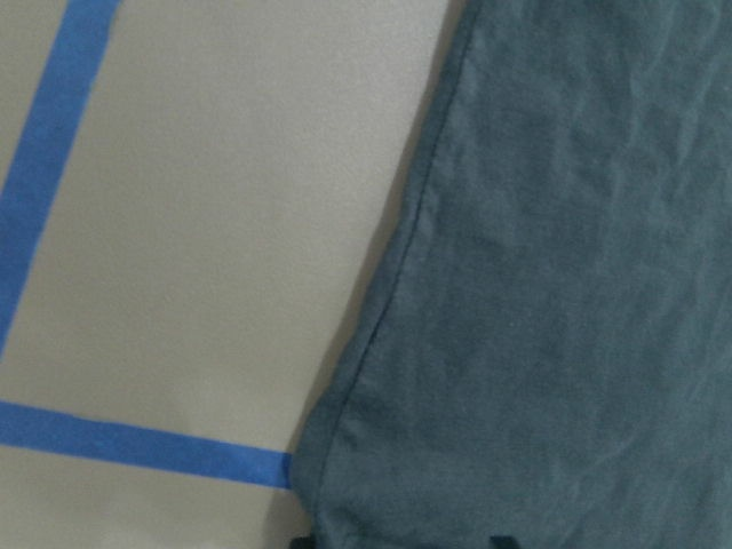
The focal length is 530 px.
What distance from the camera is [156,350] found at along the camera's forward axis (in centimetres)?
13.2

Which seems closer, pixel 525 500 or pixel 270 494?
pixel 270 494

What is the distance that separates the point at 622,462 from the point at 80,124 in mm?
200

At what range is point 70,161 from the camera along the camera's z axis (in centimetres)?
12.1

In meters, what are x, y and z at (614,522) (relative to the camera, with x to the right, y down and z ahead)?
(0.091, 0.089, 0.194)

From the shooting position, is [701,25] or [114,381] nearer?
[114,381]

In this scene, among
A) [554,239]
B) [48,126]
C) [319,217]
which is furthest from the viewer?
[554,239]

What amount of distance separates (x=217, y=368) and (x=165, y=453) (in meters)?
0.025

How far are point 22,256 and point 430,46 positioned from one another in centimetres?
11.7

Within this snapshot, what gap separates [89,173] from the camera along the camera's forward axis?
122 millimetres

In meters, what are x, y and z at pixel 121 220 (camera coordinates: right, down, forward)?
(-0.058, -0.014, 0.126)

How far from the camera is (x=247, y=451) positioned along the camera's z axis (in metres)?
0.143

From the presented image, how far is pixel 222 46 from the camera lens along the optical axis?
12.9 cm

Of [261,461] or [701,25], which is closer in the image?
[261,461]

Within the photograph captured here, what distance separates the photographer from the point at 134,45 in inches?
4.83

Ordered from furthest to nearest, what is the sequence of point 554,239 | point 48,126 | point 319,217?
point 554,239 > point 319,217 > point 48,126

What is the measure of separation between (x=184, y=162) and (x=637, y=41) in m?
0.149

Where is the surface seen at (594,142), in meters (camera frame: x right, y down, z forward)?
(0.073, -0.044, 0.172)

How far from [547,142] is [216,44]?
10.0 cm

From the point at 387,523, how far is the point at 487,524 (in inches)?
1.43

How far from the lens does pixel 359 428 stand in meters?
0.150

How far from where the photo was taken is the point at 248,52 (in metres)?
0.132

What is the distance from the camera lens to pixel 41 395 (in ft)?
0.407
